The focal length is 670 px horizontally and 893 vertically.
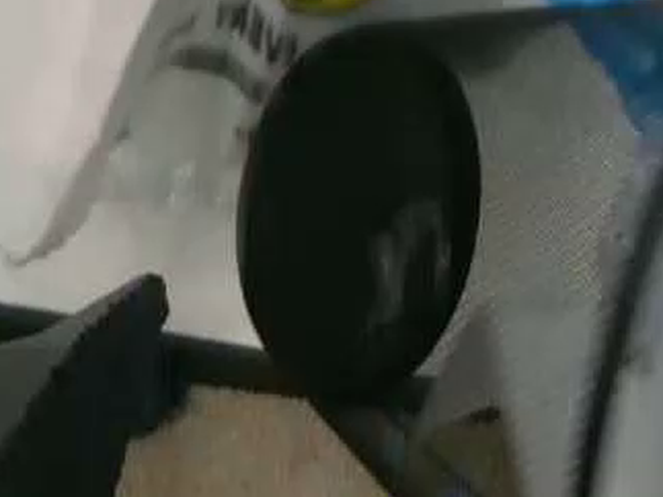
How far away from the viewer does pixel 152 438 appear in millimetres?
593

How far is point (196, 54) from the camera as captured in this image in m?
0.380

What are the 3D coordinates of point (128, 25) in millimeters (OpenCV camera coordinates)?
(-111, -92, 383)

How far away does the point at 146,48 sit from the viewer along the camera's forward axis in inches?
14.34

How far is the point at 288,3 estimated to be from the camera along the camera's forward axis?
0.374m

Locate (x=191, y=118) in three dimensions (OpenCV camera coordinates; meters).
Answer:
(-0.079, -0.055, 0.395)

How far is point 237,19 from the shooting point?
14.75 inches

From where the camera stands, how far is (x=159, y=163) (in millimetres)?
397

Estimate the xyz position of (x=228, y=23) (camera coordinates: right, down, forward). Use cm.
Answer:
(-5.5, -9.1, 37.6)

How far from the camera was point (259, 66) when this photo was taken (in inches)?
15.34

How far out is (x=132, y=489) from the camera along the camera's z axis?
562mm

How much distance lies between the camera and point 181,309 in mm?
563
